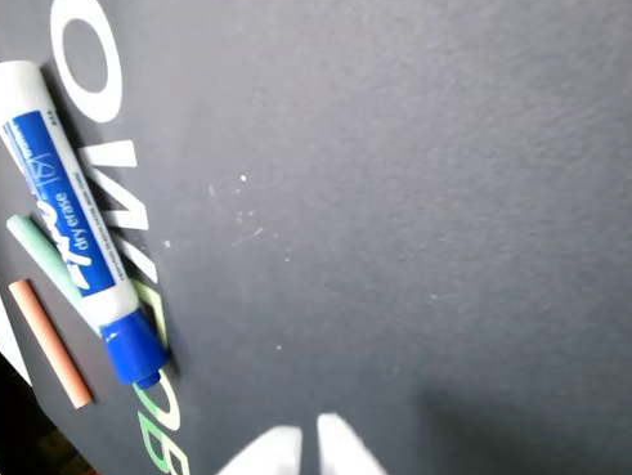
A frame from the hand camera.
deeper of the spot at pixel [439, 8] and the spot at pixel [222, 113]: the spot at pixel [222, 113]
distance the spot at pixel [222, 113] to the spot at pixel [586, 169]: 0.073m
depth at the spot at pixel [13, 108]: 0.140m
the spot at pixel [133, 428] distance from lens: 0.225m
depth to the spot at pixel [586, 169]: 0.063m
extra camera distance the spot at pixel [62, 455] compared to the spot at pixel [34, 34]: 1.921m
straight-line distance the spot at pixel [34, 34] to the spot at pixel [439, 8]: 0.142m
